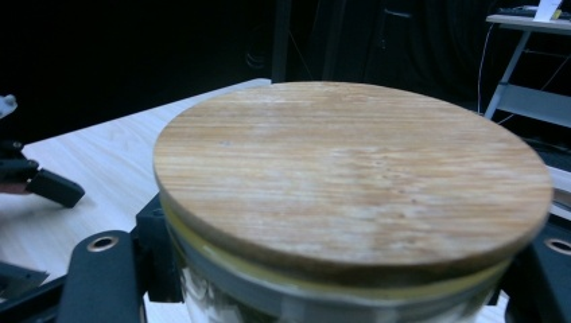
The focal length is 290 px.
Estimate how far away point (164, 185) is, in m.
0.061
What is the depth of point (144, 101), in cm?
126.0
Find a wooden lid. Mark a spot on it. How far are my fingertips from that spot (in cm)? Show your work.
Where the fingertips would meet: at (308, 178), depth ≈ 11.2 cm
Wooden lid: at (352, 183), depth ≈ 6.3 cm
Ahead = object depth - fingertip depth = 6.3 - 11.2 = -4.9 cm
Right of the fingertips ≈ 0.6 cm
Down from the fingertips ≈ -0.2 cm
Straight-line distance = √(ahead² + right² + down²) = √((-4.9)² + 0.6² + (-0.2)²) = 4.9 cm
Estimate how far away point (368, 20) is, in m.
1.511
